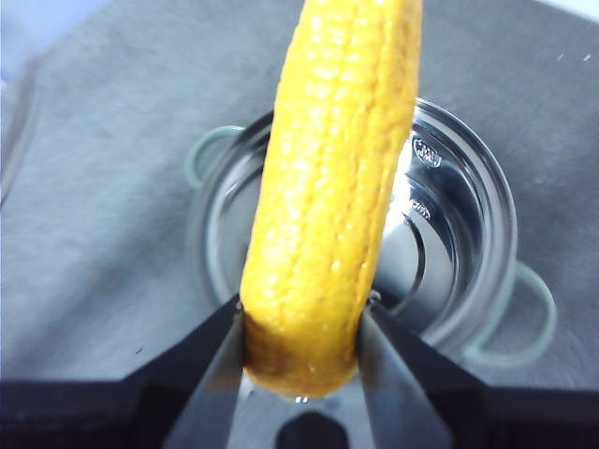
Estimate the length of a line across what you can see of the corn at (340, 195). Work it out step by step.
Physical span ~ 3.5 cm
Edge pixels: (261, 180), (388, 204)
Apparent span = sqrt((388 - 261)**2 + (204 - 180)**2) = 129 px
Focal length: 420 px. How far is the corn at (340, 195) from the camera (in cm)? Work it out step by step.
Depth = focal length * physical span / apparent span = 420 * 3.5 / 129 = 11.4 cm
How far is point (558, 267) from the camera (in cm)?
39.8
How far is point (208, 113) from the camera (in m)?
0.543
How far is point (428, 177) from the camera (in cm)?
33.9
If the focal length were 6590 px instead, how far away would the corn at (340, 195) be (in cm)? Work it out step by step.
Depth = focal length * physical span / apparent span = 6590 * 3.5 / 129 = 178.8 cm
